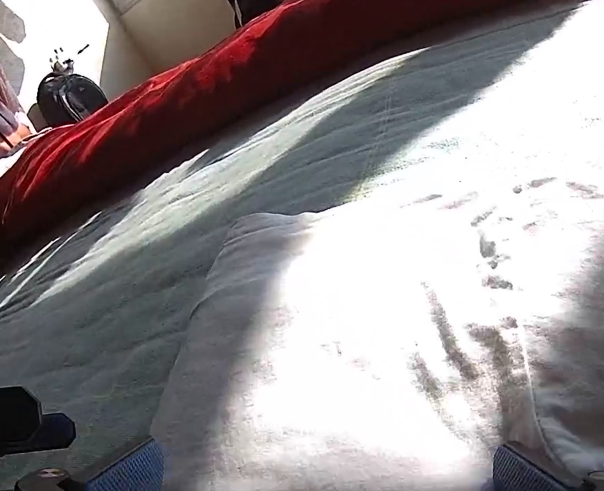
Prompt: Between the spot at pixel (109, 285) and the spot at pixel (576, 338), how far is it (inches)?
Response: It comes to 17.6 inches.

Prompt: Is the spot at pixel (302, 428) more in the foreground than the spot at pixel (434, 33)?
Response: Yes

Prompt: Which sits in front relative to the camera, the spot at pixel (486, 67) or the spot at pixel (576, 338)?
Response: The spot at pixel (576, 338) is the nearer one.

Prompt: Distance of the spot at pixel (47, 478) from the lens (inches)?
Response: I'd say 3.2 inches.

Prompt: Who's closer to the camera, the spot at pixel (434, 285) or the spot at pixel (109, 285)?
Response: The spot at pixel (434, 285) is the nearer one.

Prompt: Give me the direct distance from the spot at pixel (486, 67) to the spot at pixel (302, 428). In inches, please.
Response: Approximately 15.8 inches.

